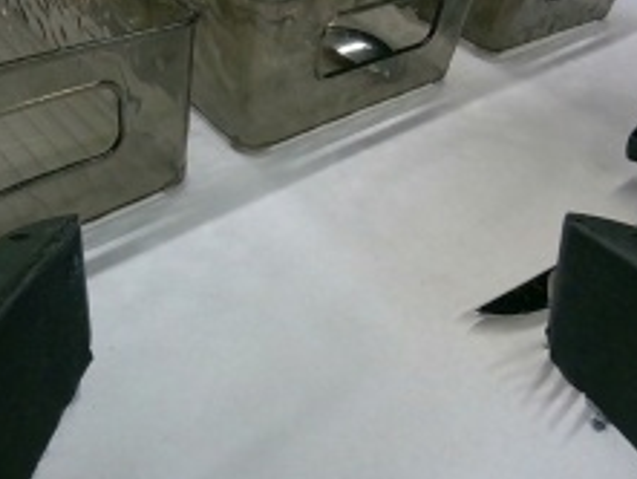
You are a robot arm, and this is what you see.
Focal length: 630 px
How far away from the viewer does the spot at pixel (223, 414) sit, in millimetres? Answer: 194
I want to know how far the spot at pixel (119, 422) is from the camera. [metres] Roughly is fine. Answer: 0.19
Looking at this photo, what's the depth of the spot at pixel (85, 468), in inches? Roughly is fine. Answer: 7
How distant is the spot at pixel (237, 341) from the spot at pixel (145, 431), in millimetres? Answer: 43
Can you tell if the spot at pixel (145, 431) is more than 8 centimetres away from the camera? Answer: yes
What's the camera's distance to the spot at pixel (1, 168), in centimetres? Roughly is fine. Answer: 24
